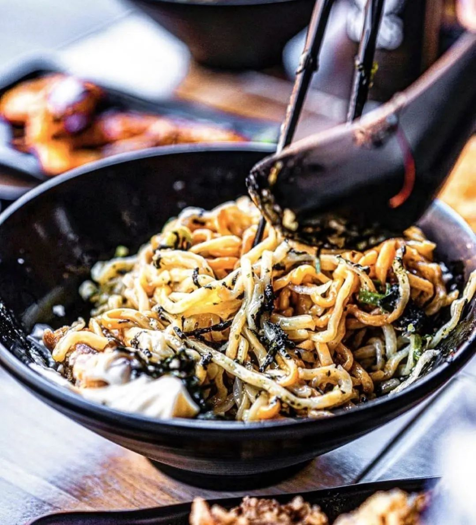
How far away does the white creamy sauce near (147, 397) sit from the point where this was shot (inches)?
14.6 inches

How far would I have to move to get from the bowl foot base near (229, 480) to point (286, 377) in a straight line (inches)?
2.0 inches

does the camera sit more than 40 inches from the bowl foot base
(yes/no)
no

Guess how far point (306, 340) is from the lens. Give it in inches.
16.9 inches

